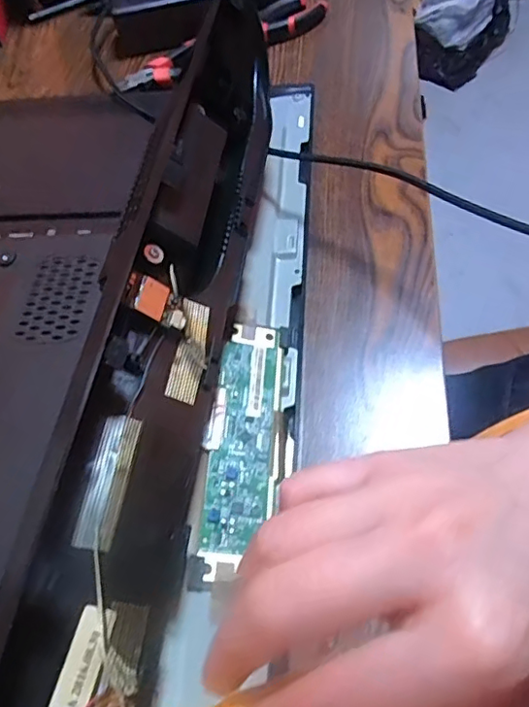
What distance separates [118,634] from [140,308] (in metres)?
0.149

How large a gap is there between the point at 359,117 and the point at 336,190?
0.102 meters

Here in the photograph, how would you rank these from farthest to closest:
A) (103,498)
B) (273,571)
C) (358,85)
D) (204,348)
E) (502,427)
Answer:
(358,85), (502,427), (204,348), (103,498), (273,571)

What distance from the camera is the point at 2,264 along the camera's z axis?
1.199 ft

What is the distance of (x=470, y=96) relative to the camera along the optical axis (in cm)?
142.3

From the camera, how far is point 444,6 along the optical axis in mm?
1377

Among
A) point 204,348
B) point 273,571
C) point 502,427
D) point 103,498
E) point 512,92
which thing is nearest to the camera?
point 273,571

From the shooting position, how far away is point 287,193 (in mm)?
441

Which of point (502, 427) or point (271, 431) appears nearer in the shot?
point (271, 431)

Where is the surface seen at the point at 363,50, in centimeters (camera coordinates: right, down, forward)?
(10.4, -31.9, 55.9)

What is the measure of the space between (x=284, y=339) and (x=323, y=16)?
1.345 feet

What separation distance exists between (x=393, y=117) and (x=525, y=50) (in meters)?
1.242

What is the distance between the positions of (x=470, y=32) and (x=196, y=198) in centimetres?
152.2

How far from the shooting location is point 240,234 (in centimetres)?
36.3

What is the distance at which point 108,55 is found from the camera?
1.988ft

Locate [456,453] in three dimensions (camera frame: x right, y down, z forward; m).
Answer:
(0.059, 0.030, 0.170)

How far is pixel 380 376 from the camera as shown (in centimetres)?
37.5

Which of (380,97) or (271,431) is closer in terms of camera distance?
(271,431)

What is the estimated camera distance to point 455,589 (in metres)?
0.127

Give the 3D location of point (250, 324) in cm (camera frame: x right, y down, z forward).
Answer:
(-0.9, -2.0, 37.4)

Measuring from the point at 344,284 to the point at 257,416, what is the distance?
0.127 m

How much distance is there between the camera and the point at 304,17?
0.562 metres

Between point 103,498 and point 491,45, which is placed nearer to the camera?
point 103,498
